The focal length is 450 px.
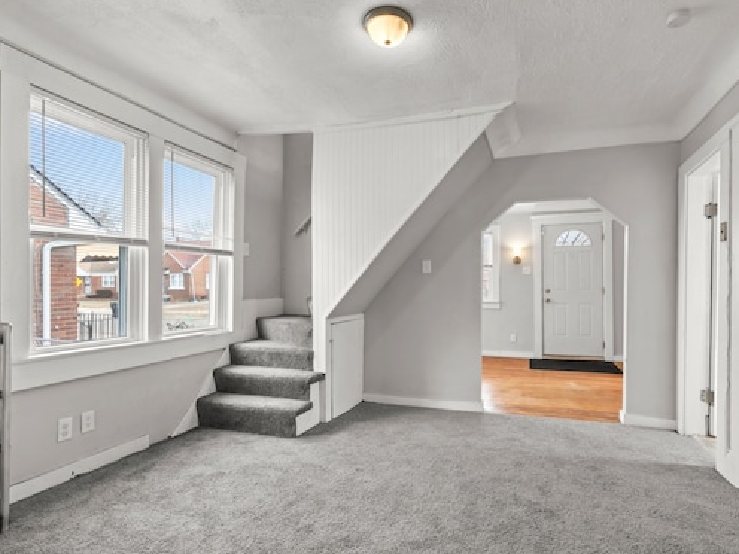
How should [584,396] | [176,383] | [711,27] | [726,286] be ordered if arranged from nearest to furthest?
[711,27], [726,286], [176,383], [584,396]

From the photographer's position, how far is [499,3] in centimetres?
197

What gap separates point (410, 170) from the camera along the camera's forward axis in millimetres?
3236

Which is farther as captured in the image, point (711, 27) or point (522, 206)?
point (522, 206)

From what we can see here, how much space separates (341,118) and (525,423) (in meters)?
2.71

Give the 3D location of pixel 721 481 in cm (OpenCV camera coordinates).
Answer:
(194, 112, 238)

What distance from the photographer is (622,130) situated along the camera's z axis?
3435 mm

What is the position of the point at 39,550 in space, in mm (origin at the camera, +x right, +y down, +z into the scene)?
(-1310, 1090, 1844)

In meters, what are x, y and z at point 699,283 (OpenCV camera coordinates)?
(2.35, 0.05, 3.13)

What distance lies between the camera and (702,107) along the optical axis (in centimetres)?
281

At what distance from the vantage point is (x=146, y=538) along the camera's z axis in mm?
1922

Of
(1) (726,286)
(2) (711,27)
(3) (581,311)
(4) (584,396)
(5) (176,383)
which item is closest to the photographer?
(2) (711,27)

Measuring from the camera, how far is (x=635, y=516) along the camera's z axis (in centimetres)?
204

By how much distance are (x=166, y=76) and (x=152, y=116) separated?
338 mm

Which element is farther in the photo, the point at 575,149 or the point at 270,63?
the point at 575,149

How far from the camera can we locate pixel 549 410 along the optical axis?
3.90m

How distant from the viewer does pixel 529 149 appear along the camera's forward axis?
3713mm

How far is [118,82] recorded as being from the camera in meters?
2.75

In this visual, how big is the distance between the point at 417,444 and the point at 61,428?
6.75 ft

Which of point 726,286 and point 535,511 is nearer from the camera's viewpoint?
point 535,511

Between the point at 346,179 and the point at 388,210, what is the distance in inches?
16.9

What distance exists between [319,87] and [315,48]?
471mm

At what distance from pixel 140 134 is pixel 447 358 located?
9.31 feet
